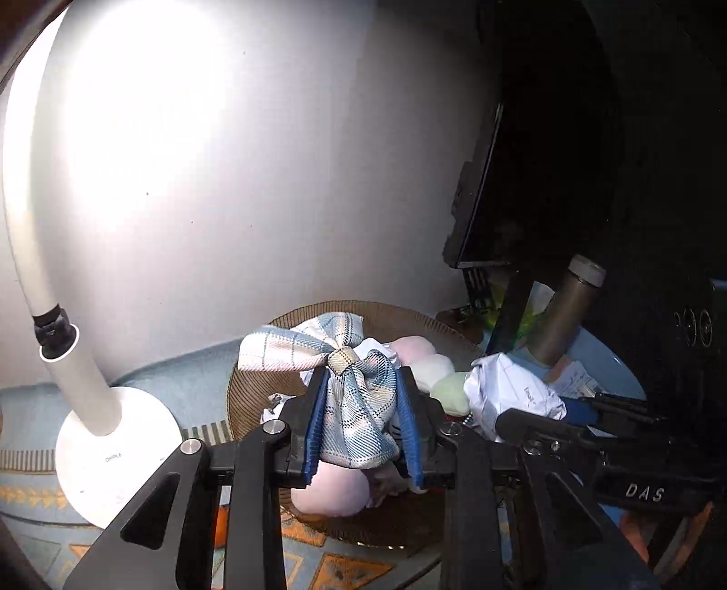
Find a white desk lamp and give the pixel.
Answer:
(114, 436)

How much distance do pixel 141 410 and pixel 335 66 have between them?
37.6cm

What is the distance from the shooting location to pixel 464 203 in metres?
0.239

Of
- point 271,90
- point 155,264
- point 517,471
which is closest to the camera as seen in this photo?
point 517,471

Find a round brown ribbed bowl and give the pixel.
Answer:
(255, 377)

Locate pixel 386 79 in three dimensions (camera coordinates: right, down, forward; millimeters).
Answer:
(27, -230, 218)

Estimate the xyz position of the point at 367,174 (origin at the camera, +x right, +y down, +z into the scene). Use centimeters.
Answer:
(0.8, -13.7, 27.6)

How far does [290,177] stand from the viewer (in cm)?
23.5

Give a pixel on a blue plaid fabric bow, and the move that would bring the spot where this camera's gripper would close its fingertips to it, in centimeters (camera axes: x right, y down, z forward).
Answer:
[350, 386], offset (-0.4, -0.2, -2.4)

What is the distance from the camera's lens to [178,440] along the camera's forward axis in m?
0.188

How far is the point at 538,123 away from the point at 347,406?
305mm

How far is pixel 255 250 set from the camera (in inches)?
10.08

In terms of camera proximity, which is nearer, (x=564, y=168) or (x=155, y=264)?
(x=155, y=264)

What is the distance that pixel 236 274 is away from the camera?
25.8 centimetres

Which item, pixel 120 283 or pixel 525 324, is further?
pixel 525 324

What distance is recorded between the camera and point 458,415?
20.3cm

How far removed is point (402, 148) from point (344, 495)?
1.074ft

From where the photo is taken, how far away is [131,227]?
0.171 meters

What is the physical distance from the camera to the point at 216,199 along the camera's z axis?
208 mm

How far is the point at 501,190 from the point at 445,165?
118 millimetres
